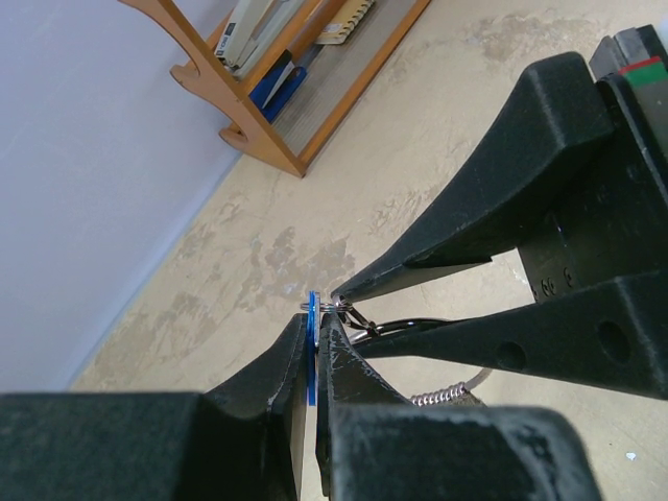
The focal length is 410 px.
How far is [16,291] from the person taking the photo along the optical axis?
1.785 feet

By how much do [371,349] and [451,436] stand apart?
0.12m

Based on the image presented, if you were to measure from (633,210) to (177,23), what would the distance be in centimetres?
40.8

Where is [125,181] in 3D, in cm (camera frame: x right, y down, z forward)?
(-31.2, -10.6, 58.9)

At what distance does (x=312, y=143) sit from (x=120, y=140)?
268mm

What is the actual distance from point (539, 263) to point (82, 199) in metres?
0.60

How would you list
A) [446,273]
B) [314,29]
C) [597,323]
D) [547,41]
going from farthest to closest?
[314,29] > [547,41] > [446,273] > [597,323]

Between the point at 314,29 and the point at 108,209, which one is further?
the point at 314,29

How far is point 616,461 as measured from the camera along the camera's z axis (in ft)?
1.01

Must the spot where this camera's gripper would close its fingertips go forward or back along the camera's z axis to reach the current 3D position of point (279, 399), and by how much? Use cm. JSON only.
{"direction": "back", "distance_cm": 7.5}

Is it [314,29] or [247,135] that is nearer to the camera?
[247,135]

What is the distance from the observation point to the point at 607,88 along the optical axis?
80mm

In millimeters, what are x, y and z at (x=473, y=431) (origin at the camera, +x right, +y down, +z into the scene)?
(10, 14, 31)

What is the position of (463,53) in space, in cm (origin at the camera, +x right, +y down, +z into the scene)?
(16.9, -27.1, 54.6)

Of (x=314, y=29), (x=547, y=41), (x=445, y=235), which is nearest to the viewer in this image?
(x=445, y=235)

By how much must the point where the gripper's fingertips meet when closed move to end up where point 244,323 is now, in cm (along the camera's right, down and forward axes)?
(-11.2, 6.3, 36.9)

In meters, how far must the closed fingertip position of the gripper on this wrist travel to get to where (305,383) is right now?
0.05

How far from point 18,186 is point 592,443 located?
66.8cm

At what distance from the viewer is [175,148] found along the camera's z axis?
621mm

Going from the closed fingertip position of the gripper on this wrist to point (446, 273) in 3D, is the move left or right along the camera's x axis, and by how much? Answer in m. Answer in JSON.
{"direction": "right", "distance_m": 0.050}

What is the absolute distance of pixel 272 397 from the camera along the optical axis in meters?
0.07

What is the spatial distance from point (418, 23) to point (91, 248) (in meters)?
0.59

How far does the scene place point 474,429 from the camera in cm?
3.1

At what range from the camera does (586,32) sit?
1.563 feet

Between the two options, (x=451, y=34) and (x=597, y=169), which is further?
(x=451, y=34)

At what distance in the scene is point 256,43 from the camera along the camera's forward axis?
470 mm

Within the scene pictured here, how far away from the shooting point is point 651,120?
0.251ft
